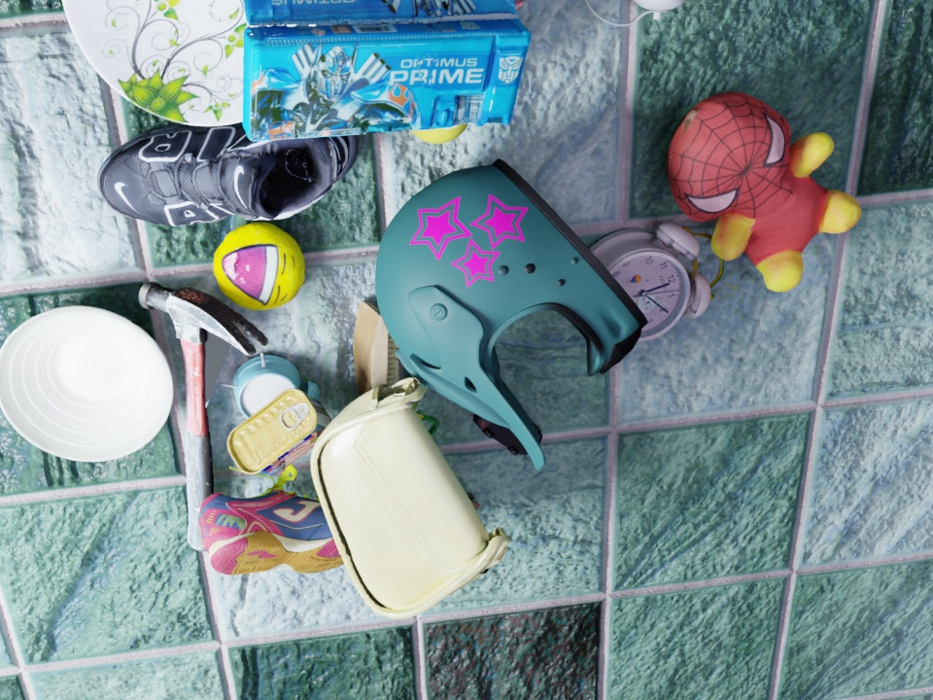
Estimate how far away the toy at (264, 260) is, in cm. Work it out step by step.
Edges: (213, 265), (305, 266)
Actual span ≈ 9.4 cm
Apparent span = √((305 − 213)² + (266 − 265)²) = 92 px
Focal length ≈ 890 px
Depth = focal length × actual span / apparent span = 890 × 9.4 / 92 = 90.9 cm
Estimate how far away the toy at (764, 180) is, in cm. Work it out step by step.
Edges: (705, 98), (843, 232)
Actual span ≈ 19.2 cm
Apparent span = √((843 − 705)² + (232 − 98)²) = 192 px
Depth = focal length × actual span / apparent span = 890 × 19.2 / 192 = 89.0 cm
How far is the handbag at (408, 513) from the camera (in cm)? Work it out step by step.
Edges: (346, 405), (450, 593)
Actual span ≈ 22.1 cm
Apparent span = √((450 − 346)² + (593 − 405)²) = 215 px
Depth = focal length × actual span / apparent span = 890 × 22.1 / 215 = 91.5 cm
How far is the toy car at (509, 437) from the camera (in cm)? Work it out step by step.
Edges: (472, 420), (542, 436)
Actual span ≈ 8.1 cm
Apparent span = √((542 − 472)² + (436 − 420)²) = 72 px
Depth = focal length × actual span / apparent span = 890 × 8.1 / 72 = 100.1 cm
